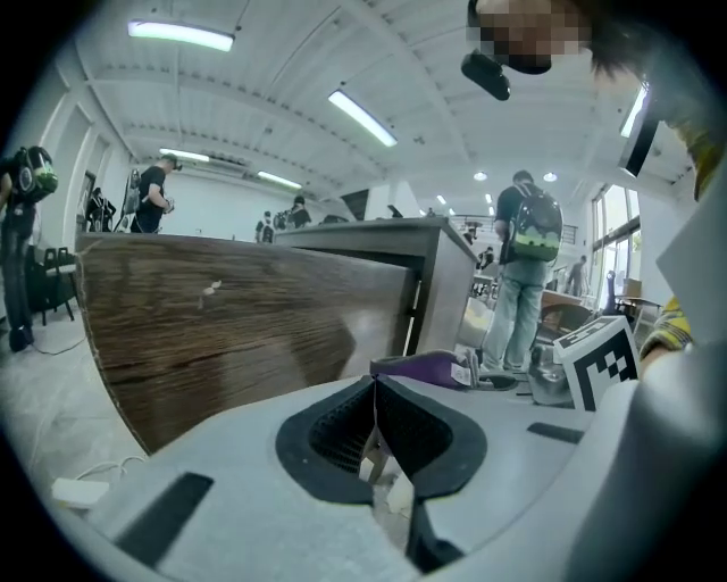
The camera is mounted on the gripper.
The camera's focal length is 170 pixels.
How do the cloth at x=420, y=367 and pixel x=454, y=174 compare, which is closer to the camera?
Looks like the cloth at x=420, y=367.

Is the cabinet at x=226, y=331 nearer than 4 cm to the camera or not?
no

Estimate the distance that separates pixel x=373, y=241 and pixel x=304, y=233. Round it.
Somewhere around 31 cm.

